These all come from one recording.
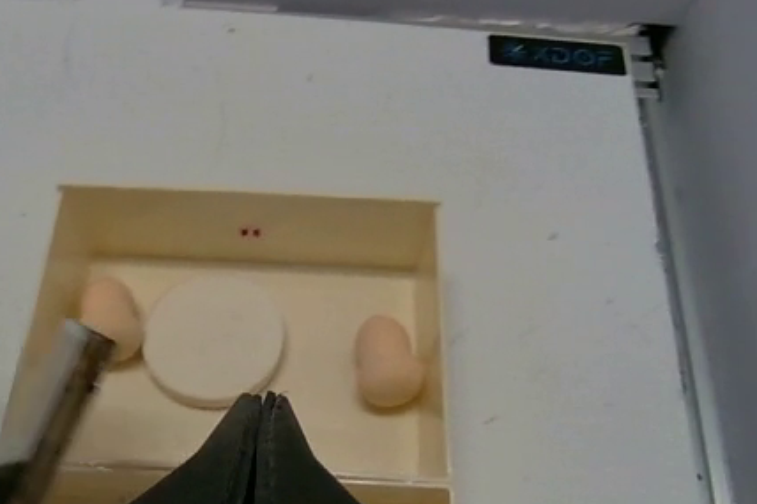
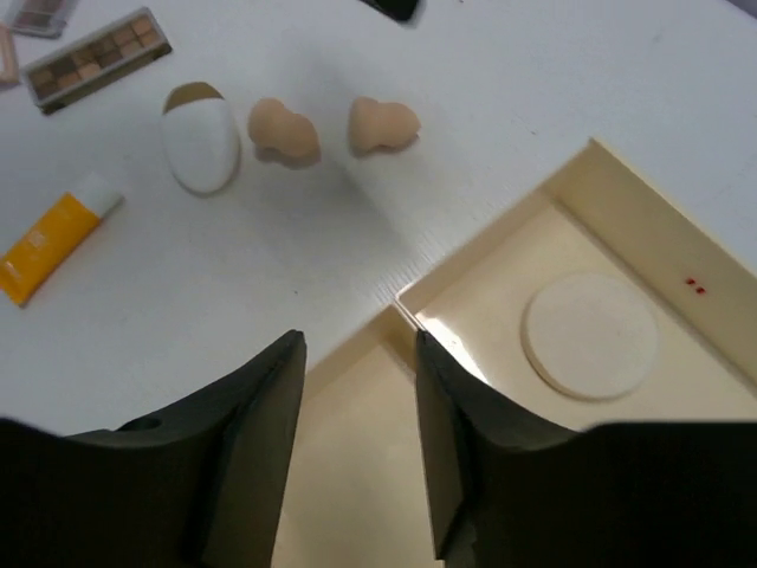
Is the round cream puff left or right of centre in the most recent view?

right

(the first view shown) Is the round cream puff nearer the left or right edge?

left

